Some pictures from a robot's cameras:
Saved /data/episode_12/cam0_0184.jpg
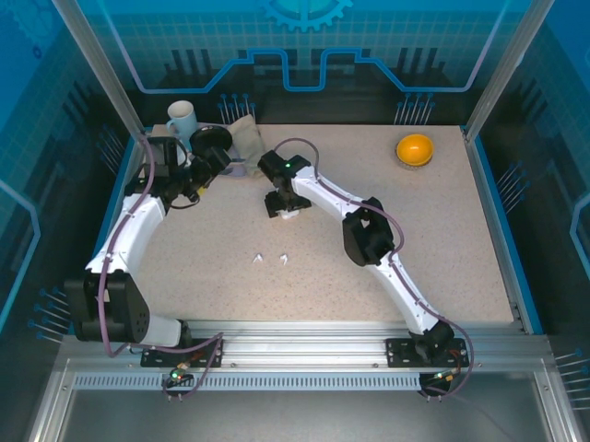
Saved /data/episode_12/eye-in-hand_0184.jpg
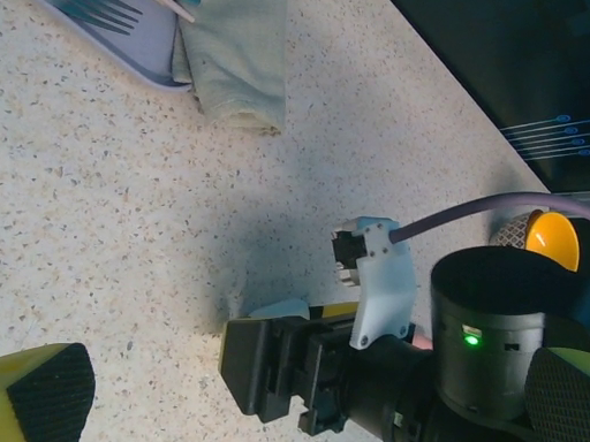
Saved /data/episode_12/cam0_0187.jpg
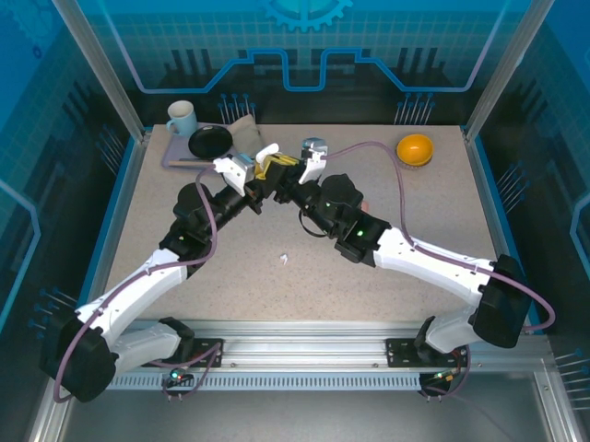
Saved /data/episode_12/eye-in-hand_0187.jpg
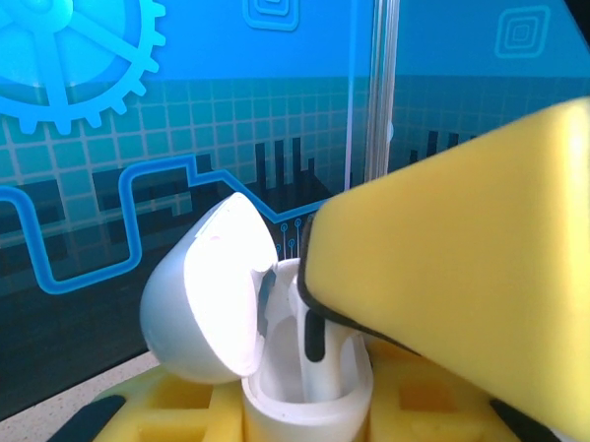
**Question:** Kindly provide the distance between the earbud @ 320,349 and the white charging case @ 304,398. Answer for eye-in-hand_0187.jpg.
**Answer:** about 0.8 centimetres

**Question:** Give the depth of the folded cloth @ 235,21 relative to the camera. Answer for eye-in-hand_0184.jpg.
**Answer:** about 31.1 centimetres

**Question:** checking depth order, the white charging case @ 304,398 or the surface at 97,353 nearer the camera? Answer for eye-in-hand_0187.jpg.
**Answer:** the white charging case @ 304,398

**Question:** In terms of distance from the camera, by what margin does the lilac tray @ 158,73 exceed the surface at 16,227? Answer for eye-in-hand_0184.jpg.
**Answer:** about 5.0 centimetres

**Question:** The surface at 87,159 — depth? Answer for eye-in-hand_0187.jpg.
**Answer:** about 48.5 centimetres

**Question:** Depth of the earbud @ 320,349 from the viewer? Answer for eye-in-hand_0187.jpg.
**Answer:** about 5.9 centimetres

